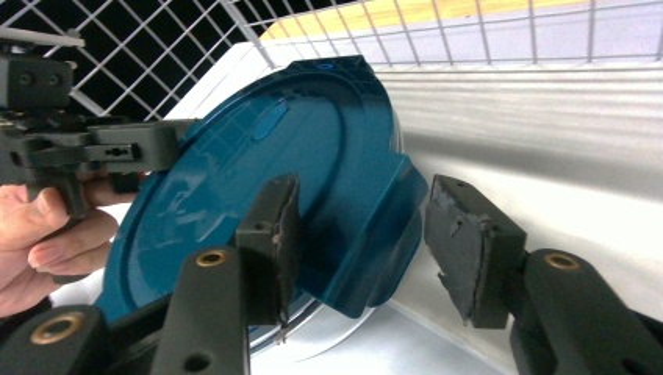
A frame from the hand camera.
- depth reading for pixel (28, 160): 172 mm.
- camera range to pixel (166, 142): 188 mm.
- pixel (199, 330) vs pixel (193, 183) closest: Pixel (199, 330).
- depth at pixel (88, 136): 180 mm.
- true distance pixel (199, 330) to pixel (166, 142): 161 mm.
